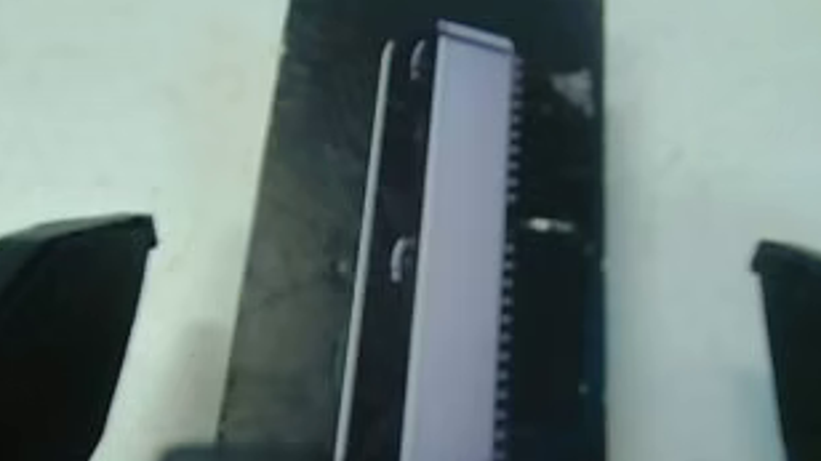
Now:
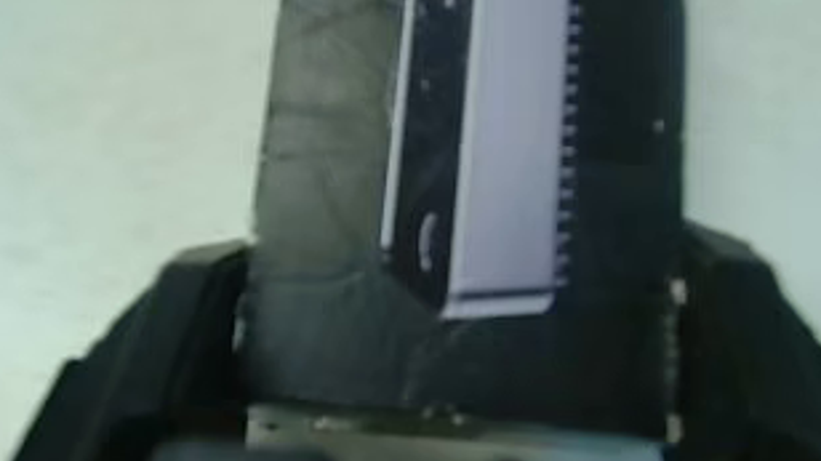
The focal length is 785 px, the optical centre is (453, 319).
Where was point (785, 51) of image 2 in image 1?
out of view
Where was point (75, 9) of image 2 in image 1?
out of view
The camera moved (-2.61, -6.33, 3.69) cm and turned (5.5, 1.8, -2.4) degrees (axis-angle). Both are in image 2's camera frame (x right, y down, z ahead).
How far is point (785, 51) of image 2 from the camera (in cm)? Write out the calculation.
In image 1: out of view, so can't triangulate
Depth by eye ≈ 17.9 cm
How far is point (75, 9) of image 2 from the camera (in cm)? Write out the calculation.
In image 1: out of view, so can't triangulate
Depth by eye ≈ 15.9 cm
